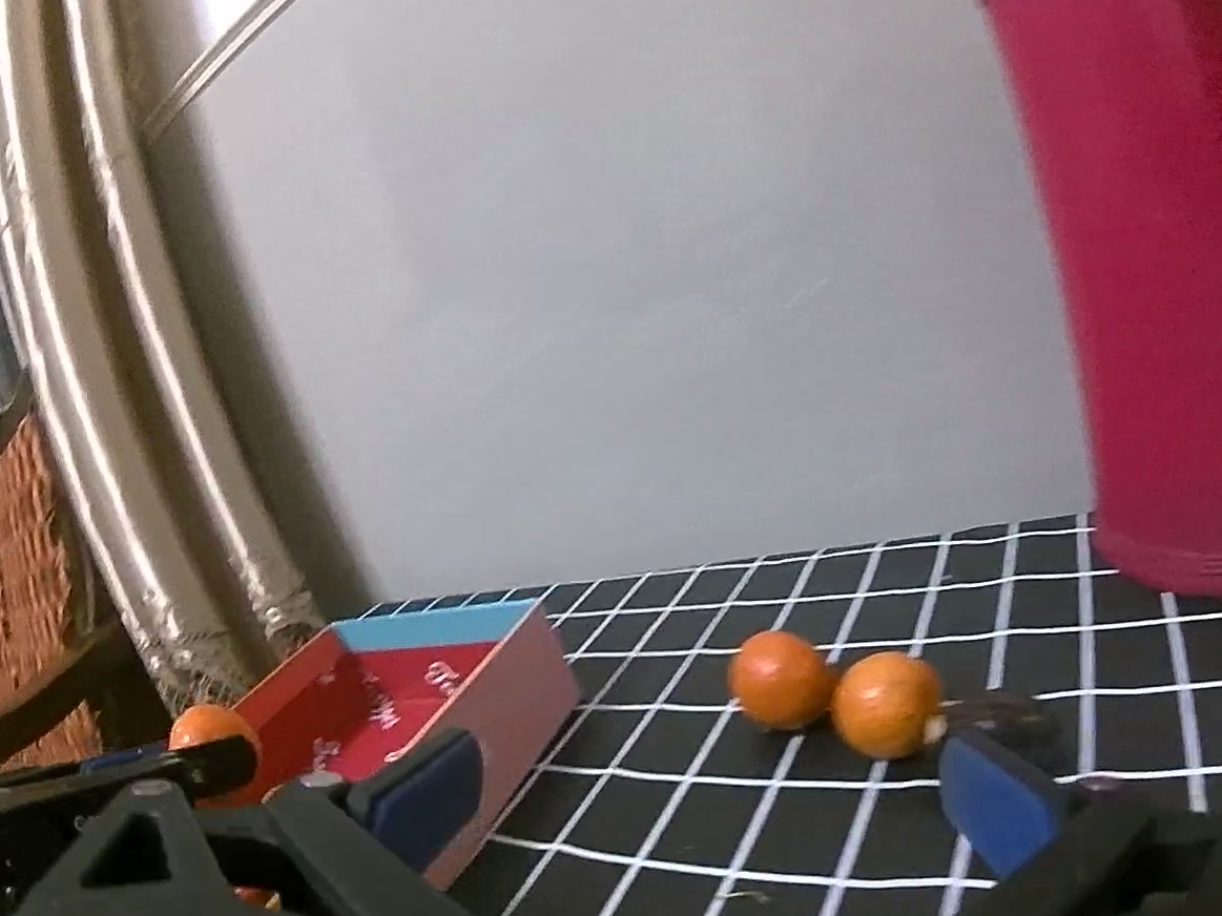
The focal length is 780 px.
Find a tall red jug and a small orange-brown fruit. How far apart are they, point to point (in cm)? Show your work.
Tall red jug: pixel (1189, 232), depth ≈ 23.9 cm
Small orange-brown fruit: pixel (781, 678), depth ≈ 30.3 cm
Gap in the image plane ≈ 23.2 cm
Depth gap = 30.3 − 23.9 = 6.4 cm
Total distance = √(gap in the image plane² + depth gap²) = √(23.2² + 6.4²) = 24.1 cm
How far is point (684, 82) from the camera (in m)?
0.406
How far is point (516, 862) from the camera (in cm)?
29.1
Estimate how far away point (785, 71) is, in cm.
38.3
